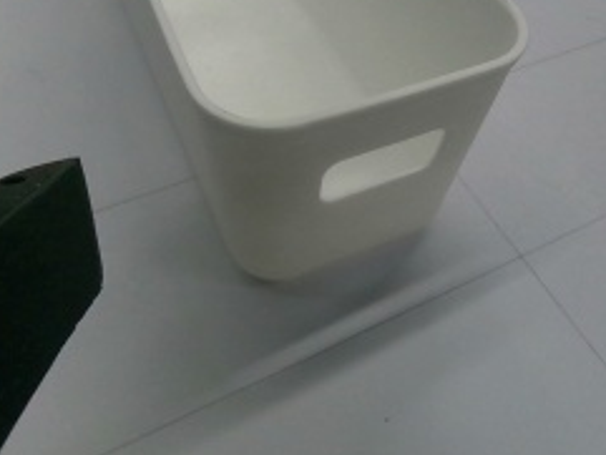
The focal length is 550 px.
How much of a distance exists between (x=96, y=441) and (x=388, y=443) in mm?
94

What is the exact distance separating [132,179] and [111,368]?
0.082 metres

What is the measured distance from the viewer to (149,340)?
0.198m

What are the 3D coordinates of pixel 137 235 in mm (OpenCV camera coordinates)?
(-66, 3, 222)

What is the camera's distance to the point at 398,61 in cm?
22.5

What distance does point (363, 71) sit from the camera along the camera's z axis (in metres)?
0.262

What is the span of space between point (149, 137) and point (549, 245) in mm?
180

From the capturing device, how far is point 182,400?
0.186 metres

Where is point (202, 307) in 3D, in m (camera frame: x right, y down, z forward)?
(-0.037, 0.030, 0.205)

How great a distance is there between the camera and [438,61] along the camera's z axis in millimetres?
197

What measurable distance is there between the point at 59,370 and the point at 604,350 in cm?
19.6

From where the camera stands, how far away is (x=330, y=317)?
20.3cm

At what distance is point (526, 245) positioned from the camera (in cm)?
22.2

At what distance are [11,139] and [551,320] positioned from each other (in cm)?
24.0

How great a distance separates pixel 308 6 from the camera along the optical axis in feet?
0.963

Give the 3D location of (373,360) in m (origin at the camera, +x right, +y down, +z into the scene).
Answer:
(0.025, 0.048, 0.194)

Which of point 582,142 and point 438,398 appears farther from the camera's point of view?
point 582,142

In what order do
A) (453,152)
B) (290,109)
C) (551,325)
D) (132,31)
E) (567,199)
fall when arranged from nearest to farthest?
(453,152)
(551,325)
(567,199)
(290,109)
(132,31)

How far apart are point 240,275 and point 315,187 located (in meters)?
0.069

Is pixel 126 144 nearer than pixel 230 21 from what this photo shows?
Yes

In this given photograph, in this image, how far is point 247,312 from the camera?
20.4 centimetres

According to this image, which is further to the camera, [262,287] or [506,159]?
[506,159]

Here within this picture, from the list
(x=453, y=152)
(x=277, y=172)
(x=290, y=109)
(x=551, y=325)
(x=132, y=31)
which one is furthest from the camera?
(x=132, y=31)
